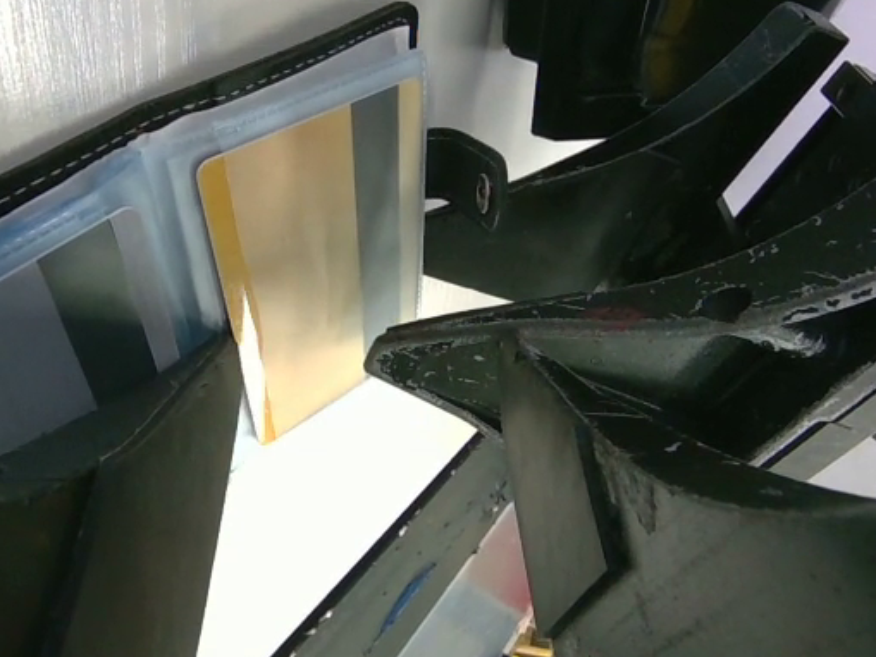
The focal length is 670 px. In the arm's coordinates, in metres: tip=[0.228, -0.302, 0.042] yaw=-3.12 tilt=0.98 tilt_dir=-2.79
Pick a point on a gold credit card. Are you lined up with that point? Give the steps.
Gold credit card: pixel (314, 207)
Where the gripper would land if lowered vertically: (303, 320)
Error right in the image ≈ 0.005 m
Error up in the image ≈ 0.029 m
Image right, in the arm's axes = (cos(yaw), sin(yaw)) = (cos(-3.12), sin(-3.12)) = (-1.000, -0.022)
Image up, in the arm's axes = (-sin(yaw), cos(yaw)) = (0.022, -1.000)
Move = error right × image right + error up × image up = 0.005 × (-1.000, -0.022) + 0.029 × (0.022, -1.000) = (-0.004, -0.029) m
Target = tip + move = (0.228, -0.302) + (-0.004, -0.029) = (0.224, -0.331) m
Distance to move = √((-0.004)² + (-0.029)²) = 0.029 m
Lined up (within 0.02 m)? 0.029 ≥ 0.02, so no
